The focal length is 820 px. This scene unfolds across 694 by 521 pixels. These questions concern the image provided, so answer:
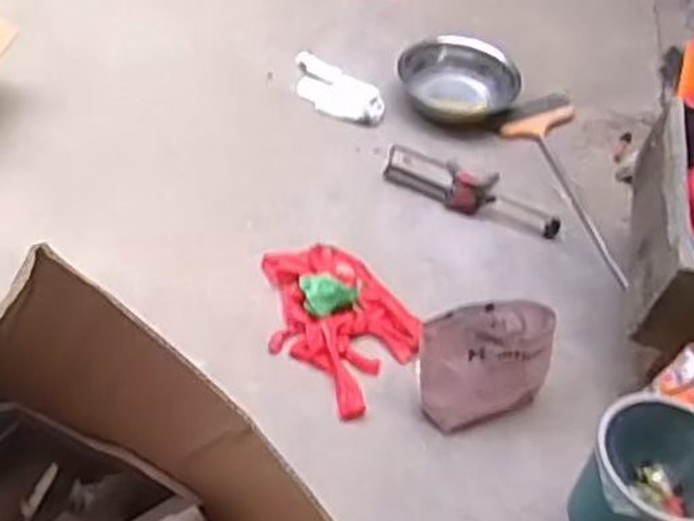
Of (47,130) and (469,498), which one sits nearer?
(469,498)

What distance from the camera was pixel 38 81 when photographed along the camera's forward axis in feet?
7.03

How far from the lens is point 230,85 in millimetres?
2347

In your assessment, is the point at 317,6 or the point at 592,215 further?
the point at 317,6

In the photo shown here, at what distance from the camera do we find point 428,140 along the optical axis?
236.4 centimetres

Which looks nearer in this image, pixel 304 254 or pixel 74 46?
pixel 304 254

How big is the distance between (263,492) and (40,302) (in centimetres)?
24.9

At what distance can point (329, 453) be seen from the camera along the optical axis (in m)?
1.65

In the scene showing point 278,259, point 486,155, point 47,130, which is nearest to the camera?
point 278,259

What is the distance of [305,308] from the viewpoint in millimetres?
1859

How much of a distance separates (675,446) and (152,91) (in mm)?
1558

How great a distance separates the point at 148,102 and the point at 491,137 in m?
0.98

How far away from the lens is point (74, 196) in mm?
2106

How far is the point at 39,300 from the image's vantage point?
0.68 meters

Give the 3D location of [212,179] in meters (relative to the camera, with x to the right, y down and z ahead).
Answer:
(-0.358, -0.216, 2.154)

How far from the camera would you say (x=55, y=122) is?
2.12 meters

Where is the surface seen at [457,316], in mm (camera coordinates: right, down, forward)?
(221, 113, 1700)

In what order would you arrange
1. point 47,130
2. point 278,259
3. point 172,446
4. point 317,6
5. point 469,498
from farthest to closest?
point 317,6
point 47,130
point 278,259
point 469,498
point 172,446

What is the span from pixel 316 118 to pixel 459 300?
68.3 cm

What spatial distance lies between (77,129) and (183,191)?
33.4 centimetres

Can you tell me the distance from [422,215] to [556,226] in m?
0.33

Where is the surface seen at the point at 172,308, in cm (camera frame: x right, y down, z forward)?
(-41.1, 11.2, 189.7)

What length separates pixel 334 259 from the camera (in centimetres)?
200.2
